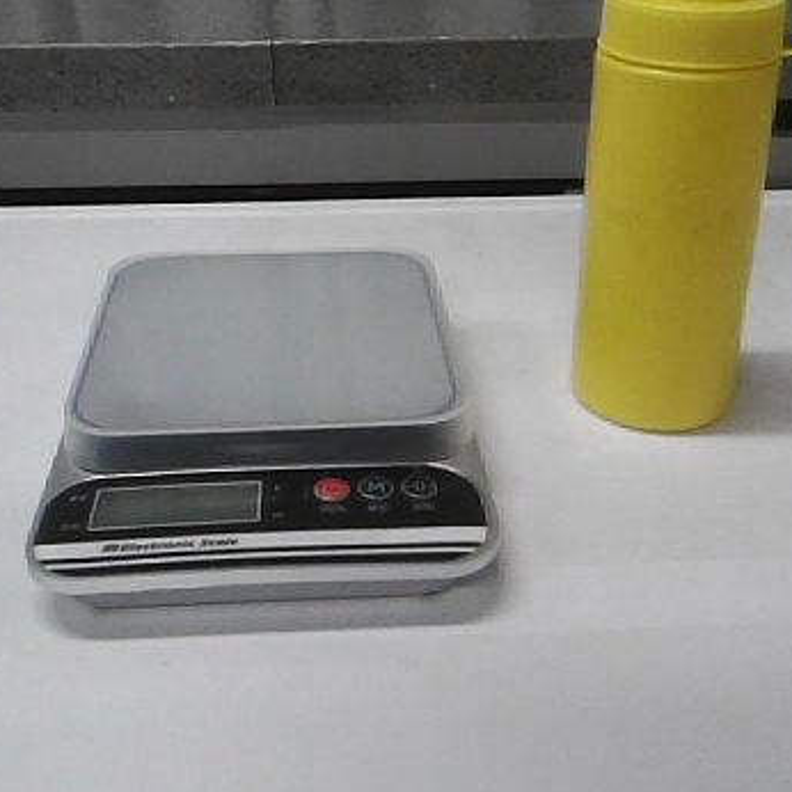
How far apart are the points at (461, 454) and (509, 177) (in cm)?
32.3
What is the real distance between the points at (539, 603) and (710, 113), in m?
0.173
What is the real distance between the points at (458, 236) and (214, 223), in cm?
13.8
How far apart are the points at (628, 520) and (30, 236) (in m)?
0.370
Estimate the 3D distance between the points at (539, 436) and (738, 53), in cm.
15.6
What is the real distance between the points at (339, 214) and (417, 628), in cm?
33.9
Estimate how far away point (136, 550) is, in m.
0.341
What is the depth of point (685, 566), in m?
0.361
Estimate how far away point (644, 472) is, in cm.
40.7
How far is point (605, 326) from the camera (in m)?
0.430
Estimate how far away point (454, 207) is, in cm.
64.8
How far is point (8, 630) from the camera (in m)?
0.339
